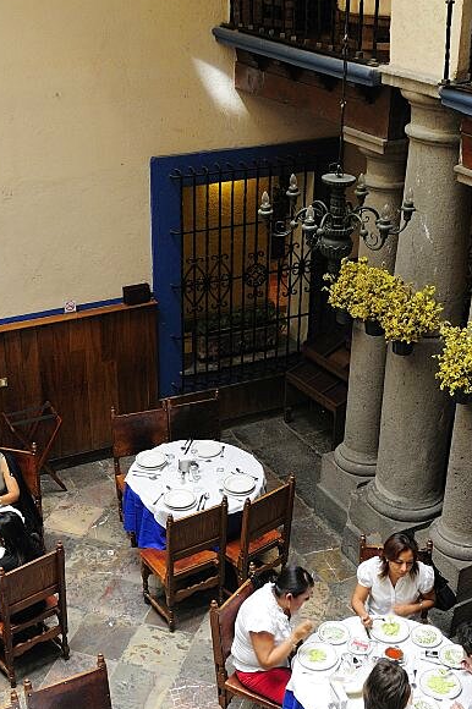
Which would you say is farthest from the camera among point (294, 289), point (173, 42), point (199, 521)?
point (294, 289)

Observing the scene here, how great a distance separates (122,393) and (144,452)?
1240 mm

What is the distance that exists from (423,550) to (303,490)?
80.5 inches

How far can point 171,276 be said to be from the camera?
853 centimetres

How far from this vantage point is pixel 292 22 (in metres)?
7.32

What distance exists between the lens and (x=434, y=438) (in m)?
6.91

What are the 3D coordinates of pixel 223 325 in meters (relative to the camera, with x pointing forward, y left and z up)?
(9.13, 0.12, 0.27)

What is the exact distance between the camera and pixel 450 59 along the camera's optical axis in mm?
5583

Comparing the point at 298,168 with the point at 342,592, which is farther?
the point at 298,168

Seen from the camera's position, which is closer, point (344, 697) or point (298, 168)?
point (344, 697)

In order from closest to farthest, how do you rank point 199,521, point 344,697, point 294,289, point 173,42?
point 344,697 < point 199,521 < point 173,42 < point 294,289

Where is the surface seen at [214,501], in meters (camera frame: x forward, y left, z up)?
(7.01, 0.15, -1.03)

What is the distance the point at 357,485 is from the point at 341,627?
2.12 meters

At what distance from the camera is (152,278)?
27.8 feet

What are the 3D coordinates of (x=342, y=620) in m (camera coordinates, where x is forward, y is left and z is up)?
(6.24, -0.66, -1.65)

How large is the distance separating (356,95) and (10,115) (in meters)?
2.60

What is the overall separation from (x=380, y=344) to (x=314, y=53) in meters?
2.14

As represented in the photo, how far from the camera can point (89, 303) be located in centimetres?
826

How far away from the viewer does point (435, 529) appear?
6814 millimetres

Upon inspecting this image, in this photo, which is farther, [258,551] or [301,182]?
[301,182]

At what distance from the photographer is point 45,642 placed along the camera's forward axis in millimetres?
6577

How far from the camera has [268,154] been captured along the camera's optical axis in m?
8.68

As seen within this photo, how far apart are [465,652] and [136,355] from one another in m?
4.04
